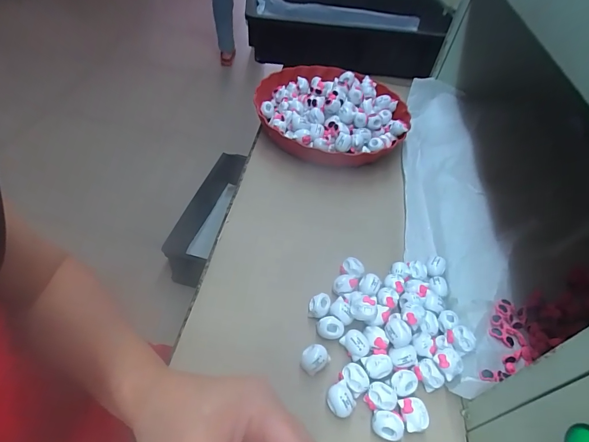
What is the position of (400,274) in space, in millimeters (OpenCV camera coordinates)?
(116, 59, 390)

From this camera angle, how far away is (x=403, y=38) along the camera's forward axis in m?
0.662

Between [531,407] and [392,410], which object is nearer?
[531,407]

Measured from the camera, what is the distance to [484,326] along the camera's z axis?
35.6 cm

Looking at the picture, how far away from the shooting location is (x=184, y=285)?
1.169 metres

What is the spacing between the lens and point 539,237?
438 mm

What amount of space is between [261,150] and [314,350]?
12.61 inches

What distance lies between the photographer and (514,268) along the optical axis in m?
0.407

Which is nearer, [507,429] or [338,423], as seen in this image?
[507,429]

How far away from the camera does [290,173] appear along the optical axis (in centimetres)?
52.1

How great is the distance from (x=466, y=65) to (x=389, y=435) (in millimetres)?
595

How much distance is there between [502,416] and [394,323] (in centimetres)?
10.6

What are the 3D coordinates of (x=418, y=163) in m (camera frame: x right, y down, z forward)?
(0.186, -0.087, 0.537)

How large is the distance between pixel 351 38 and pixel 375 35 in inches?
1.77

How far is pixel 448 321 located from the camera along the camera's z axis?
1.167 ft

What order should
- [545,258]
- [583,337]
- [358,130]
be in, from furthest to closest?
[358,130] > [545,258] > [583,337]

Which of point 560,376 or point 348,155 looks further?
point 348,155

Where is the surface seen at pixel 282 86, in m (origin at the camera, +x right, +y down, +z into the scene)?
(-0.019, -0.220, 0.585)

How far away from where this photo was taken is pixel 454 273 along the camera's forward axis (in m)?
0.406

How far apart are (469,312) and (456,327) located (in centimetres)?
3.3

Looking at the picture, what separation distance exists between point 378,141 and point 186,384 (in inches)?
15.66

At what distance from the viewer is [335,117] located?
50.0 cm

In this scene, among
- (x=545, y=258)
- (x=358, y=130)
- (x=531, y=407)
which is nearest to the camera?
(x=531, y=407)
